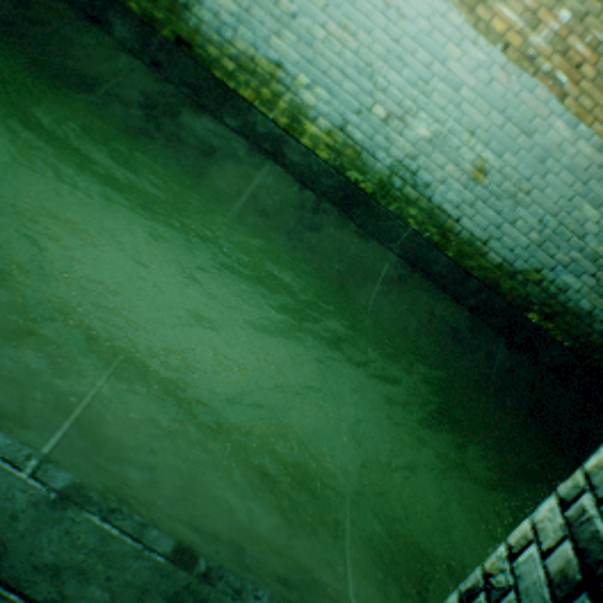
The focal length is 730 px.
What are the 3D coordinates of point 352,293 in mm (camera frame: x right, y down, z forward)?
(426, -69, 5636)

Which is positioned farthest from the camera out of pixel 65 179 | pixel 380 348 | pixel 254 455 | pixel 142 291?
pixel 380 348

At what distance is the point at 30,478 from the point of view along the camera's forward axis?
6.68ft

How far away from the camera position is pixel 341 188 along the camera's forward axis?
19.9 feet

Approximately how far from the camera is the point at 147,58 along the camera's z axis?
587cm

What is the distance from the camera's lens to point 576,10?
5.35 metres

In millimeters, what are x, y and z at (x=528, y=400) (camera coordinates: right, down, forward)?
(1956, 840, 6068)

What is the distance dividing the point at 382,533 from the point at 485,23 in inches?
157

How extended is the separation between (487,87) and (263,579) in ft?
14.8

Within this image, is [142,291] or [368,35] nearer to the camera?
[142,291]

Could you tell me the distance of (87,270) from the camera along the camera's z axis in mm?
3957

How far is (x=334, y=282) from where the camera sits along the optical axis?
5.59m

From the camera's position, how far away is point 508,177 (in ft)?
19.6

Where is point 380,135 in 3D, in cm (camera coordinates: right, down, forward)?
(68, -138, 597)

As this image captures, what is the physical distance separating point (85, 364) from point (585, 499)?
2131mm

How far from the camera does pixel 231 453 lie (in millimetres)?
3245

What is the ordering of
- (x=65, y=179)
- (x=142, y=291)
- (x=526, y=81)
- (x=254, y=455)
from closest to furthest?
1. (x=254, y=455)
2. (x=142, y=291)
3. (x=65, y=179)
4. (x=526, y=81)

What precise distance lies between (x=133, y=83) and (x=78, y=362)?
321 cm

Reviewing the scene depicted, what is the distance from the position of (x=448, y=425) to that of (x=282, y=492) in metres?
2.31

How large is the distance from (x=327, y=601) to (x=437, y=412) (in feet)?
8.96

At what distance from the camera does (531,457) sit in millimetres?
5462

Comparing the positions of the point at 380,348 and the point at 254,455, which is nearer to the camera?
the point at 254,455

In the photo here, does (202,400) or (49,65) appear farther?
(49,65)
